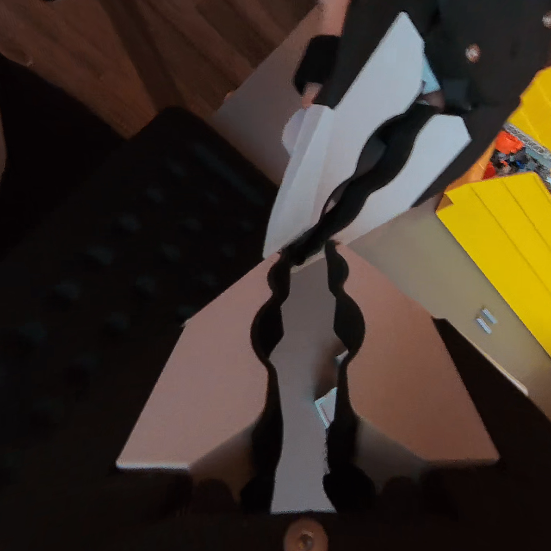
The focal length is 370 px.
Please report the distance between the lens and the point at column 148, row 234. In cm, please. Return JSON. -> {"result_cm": 20.0}
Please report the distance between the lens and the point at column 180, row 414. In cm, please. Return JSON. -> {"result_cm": 7.4}
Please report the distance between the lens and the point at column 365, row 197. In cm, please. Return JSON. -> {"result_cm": 15.5}
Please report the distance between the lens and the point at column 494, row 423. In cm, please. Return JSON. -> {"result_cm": 6.6}
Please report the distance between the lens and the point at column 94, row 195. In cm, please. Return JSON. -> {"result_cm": 19.3}
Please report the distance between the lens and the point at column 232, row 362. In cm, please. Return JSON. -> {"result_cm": 8.5}
